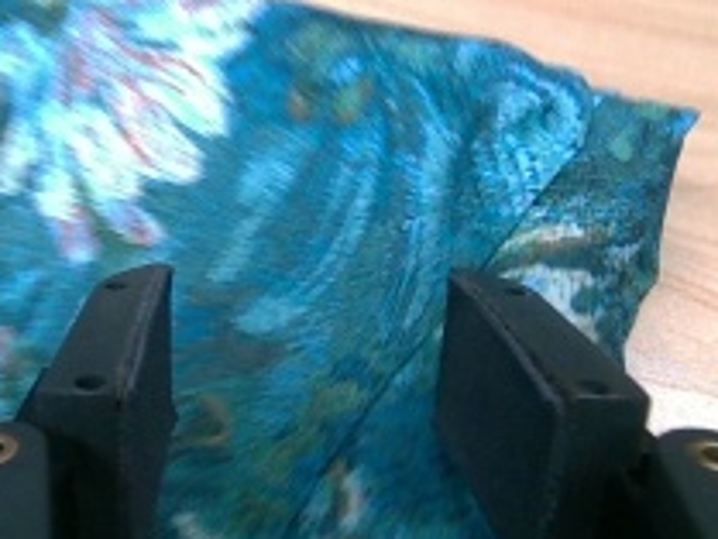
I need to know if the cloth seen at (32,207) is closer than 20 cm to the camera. Yes.
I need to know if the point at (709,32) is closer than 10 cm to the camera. No.
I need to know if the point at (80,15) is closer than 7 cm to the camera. No.
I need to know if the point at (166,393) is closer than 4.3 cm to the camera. No.
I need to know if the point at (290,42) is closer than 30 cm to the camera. Yes.
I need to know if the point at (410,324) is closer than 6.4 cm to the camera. No.
